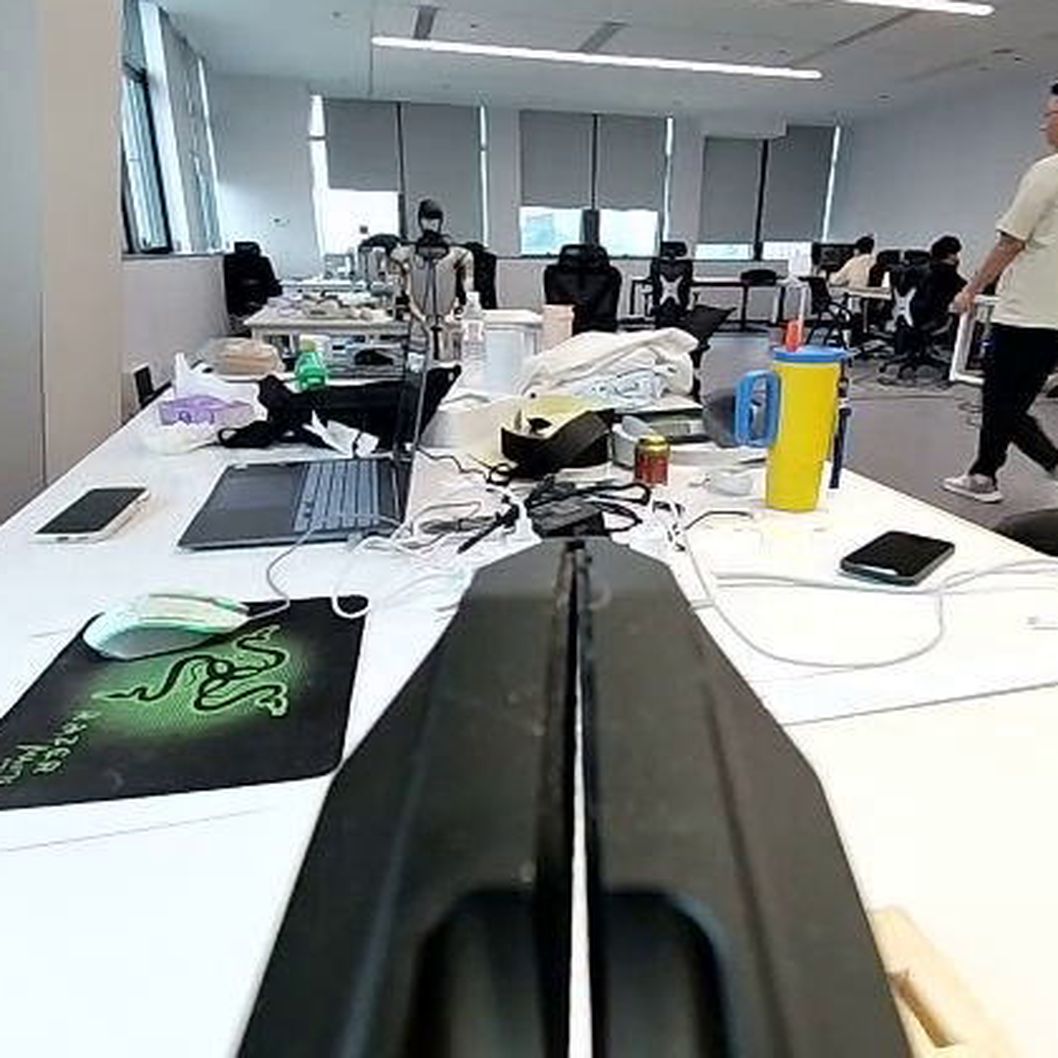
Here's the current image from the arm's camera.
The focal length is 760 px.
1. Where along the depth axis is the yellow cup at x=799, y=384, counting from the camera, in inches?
Roughly 36.9 inches from the viewpoint.
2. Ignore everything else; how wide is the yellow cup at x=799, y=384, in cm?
Just about 12.5 centimetres.
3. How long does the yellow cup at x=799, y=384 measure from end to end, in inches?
7.9 inches or so.
